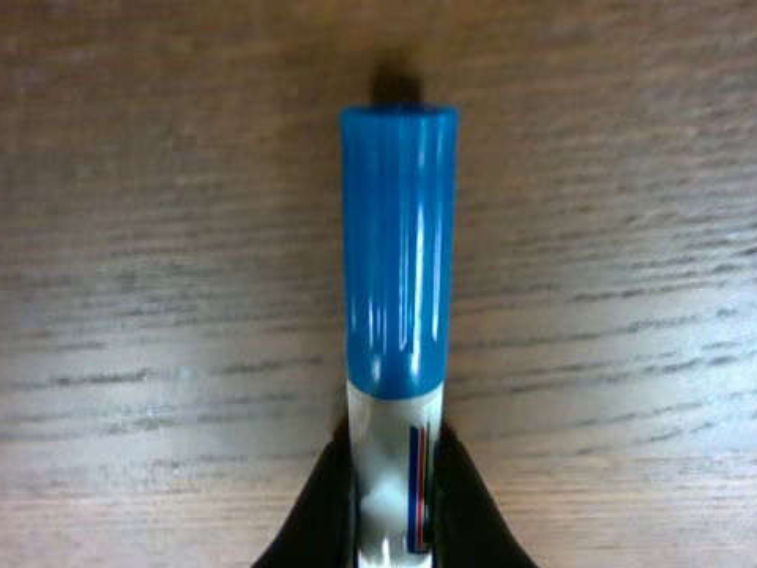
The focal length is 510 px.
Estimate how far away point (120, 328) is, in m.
0.085
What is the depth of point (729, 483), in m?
0.099
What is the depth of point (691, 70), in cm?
6.6
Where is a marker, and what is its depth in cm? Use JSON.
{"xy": [396, 134], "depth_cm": 6.1}
